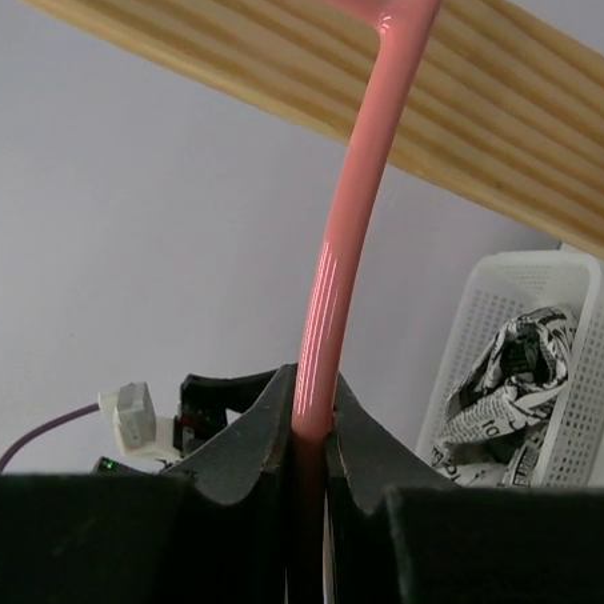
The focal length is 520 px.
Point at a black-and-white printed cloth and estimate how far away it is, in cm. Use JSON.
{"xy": [490, 439], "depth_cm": 61.1}
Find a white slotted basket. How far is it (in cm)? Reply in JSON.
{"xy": [514, 283], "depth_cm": 78.3}
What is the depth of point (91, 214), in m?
0.720
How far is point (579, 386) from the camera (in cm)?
57.0
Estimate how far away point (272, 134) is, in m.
0.747
